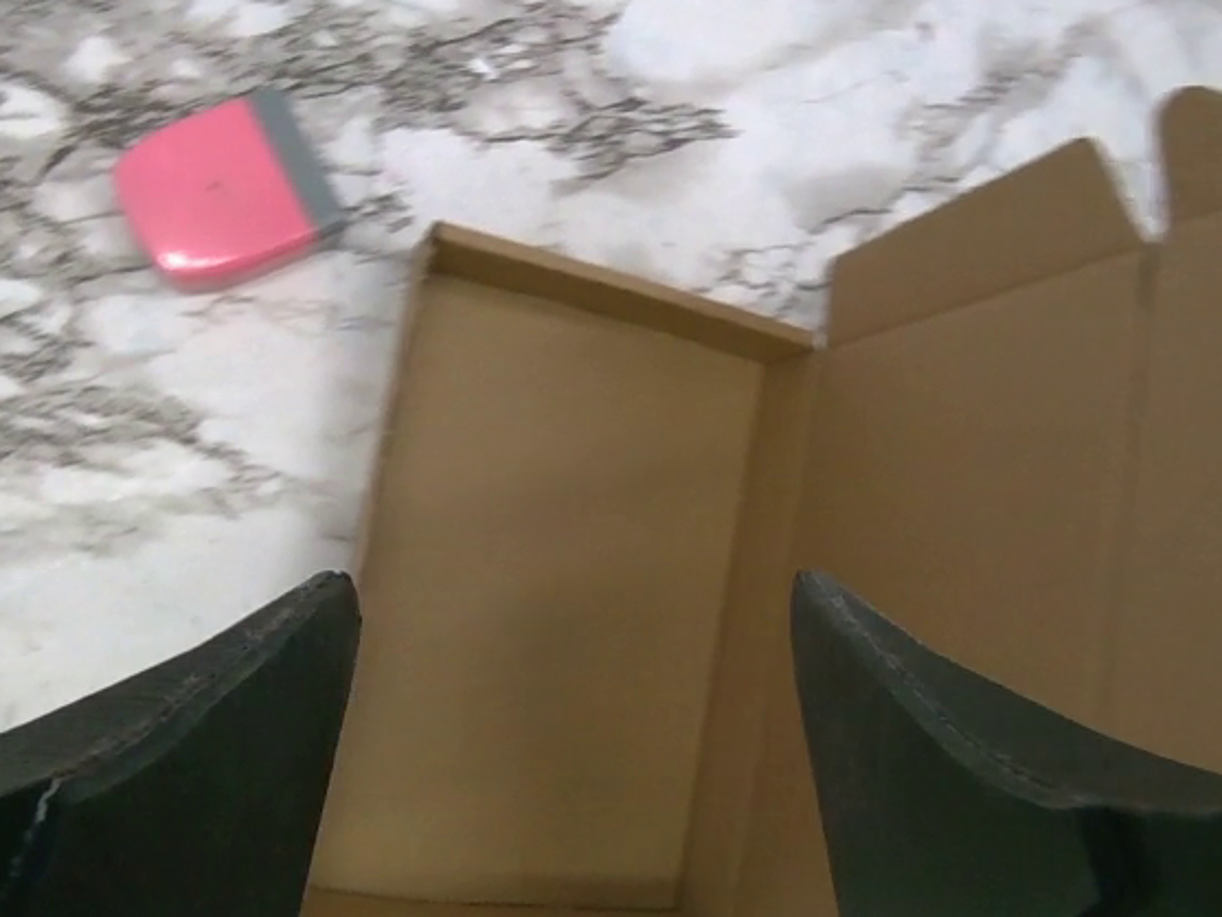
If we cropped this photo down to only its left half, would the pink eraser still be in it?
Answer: Yes
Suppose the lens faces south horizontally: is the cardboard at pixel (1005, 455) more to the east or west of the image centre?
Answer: West
